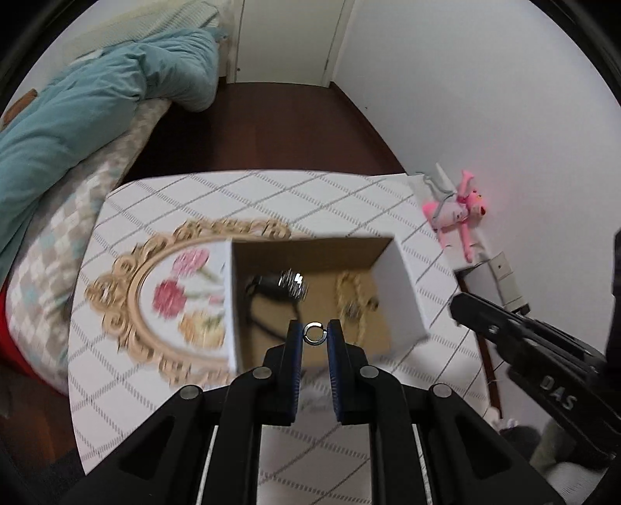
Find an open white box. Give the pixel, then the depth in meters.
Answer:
[404,284], 0.237 meters

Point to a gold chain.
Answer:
(351, 299)

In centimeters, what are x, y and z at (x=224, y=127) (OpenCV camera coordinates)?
(-50.9, -78.2, 114.0)

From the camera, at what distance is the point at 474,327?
0.12 meters

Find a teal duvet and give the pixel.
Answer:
(78,128)

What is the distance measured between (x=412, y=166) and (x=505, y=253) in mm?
644

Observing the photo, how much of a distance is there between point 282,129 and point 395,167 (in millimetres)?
678

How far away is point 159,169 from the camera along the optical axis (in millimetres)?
894

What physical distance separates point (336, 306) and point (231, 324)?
0.438ft

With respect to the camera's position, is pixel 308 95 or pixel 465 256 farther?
pixel 308 95

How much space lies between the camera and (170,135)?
103.2 centimetres

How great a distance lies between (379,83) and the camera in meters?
1.13

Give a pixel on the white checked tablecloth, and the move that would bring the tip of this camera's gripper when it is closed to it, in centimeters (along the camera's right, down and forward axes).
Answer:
(272, 198), offset (-5.9, -13.0, 20.4)

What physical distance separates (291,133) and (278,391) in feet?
4.58

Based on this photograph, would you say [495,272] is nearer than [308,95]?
Yes

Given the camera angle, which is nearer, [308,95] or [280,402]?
[280,402]

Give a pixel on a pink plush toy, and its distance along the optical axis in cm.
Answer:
(462, 214), 69.6 cm

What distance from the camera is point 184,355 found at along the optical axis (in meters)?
0.21

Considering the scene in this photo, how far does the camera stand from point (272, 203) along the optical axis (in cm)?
33.0

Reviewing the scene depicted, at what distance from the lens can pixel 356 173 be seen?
3.731ft

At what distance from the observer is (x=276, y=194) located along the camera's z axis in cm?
34.0

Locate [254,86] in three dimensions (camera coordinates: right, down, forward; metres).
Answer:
(-0.487, -1.481, 1.544)

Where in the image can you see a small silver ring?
(313, 333)
